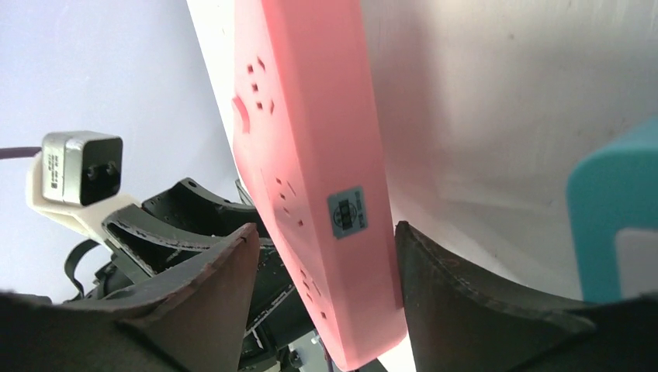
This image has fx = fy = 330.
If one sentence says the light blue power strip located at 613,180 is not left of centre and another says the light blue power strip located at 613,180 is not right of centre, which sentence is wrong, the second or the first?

the second

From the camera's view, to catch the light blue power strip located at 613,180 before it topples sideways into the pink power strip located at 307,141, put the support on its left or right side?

left

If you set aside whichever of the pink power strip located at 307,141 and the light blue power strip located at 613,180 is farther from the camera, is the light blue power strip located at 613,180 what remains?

yes

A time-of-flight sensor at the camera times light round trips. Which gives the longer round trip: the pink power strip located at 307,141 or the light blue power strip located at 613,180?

the pink power strip

